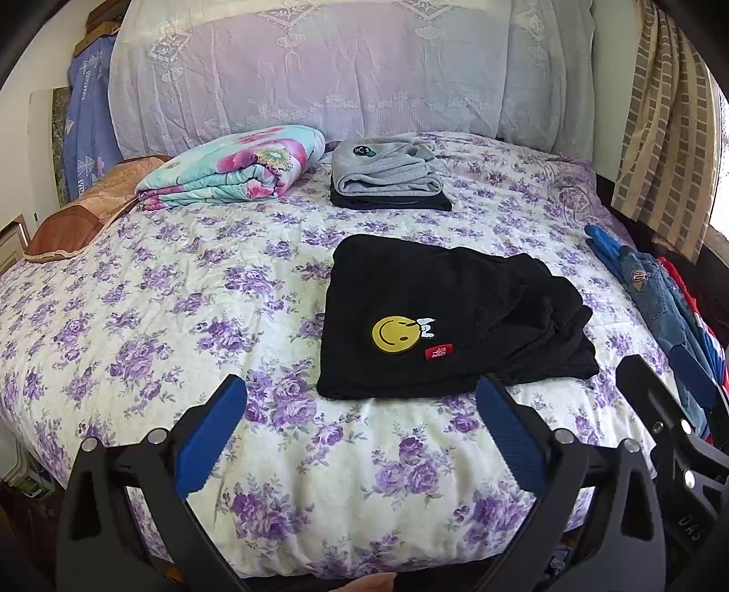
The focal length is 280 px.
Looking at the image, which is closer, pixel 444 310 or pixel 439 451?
pixel 439 451

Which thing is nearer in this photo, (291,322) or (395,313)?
(395,313)

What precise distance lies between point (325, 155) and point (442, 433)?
880 millimetres

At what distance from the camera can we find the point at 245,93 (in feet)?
2.28

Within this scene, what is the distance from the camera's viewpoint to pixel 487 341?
0.695 feet

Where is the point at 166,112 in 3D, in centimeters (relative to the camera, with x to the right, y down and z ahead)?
(-72.5, -70.0, 67.5)

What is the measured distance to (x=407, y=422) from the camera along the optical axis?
19.2 centimetres

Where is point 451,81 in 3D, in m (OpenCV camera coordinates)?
(0.287, -0.691, 0.652)

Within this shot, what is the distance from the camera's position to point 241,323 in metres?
0.26

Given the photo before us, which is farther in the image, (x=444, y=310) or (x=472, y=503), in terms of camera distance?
(x=444, y=310)

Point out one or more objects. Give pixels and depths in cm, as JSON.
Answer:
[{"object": "floral quilt", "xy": [237, 164], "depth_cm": 51.1}, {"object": "bed", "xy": [283, 456], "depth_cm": 16.7}, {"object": "black pants", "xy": [438, 314], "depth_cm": 24.5}]

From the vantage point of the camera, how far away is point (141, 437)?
14.2 centimetres

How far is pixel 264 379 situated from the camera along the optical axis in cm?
21.9

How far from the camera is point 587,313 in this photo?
235 mm

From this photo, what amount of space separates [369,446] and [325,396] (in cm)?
5.3

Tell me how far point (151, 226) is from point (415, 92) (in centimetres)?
83.4

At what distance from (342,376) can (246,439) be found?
90 millimetres

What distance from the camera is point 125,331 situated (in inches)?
8.99
